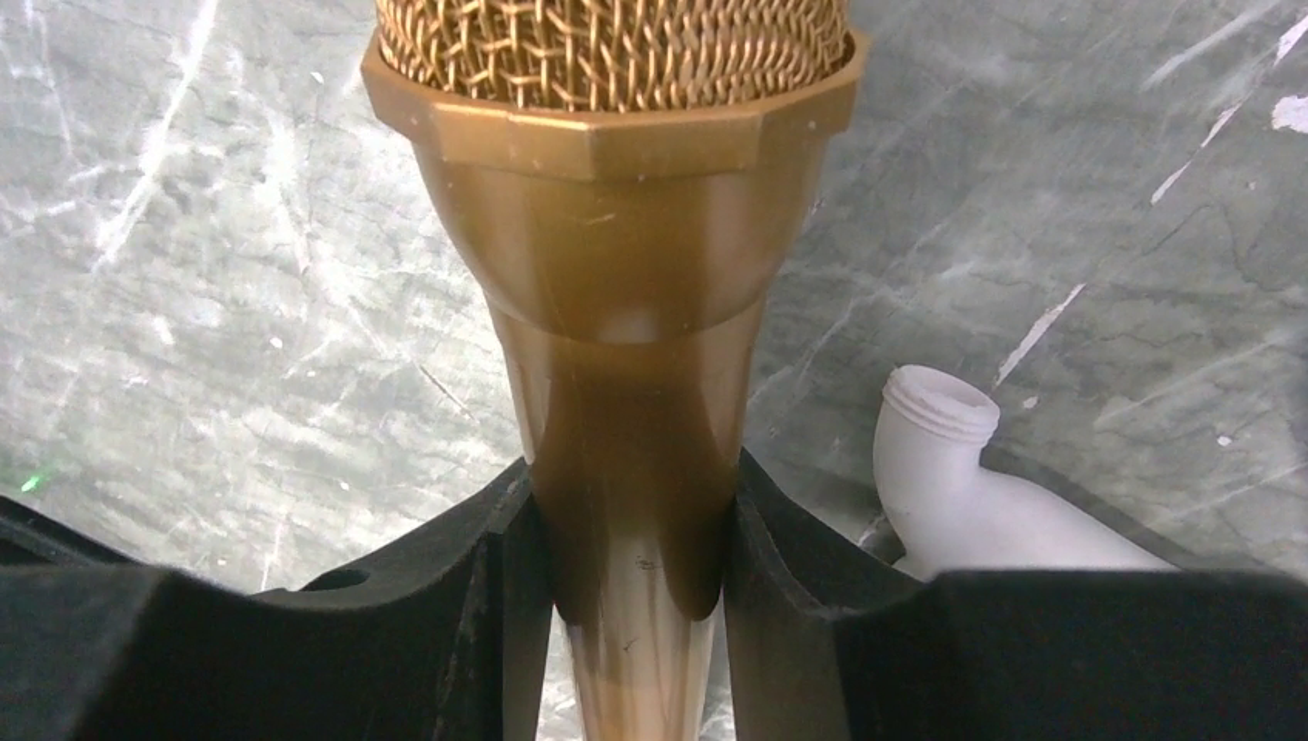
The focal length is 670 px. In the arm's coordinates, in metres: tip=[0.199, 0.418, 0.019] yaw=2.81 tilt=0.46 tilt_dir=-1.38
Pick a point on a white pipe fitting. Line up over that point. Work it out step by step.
White pipe fitting: at (974, 517)
Where the gripper would land: (640, 451)
Gap right in the image ≈ 0.068 m
Gap up in the image ≈ 0.003 m
Image right, in the arm's axes = (cos(yaw), sin(yaw)) = (cos(2.81), sin(2.81)) = (-0.946, 0.326)
Image up, in the arm's axes = (-sin(yaw), cos(yaw)) = (-0.326, -0.946)
Move = gap right · image right + gap up · image up = 0.068 · (-0.946, 0.326) + 0.003 · (-0.326, -0.946) = (-0.065, 0.019) m
Target = tip + move = (0.199, 0.418) + (-0.065, 0.019) = (0.134, 0.437) m
Distance to move = √((-0.065)² + 0.019²) = 0.068 m
Lined up before moving (within 0.02 m)? 0.068 ≥ 0.02, so no
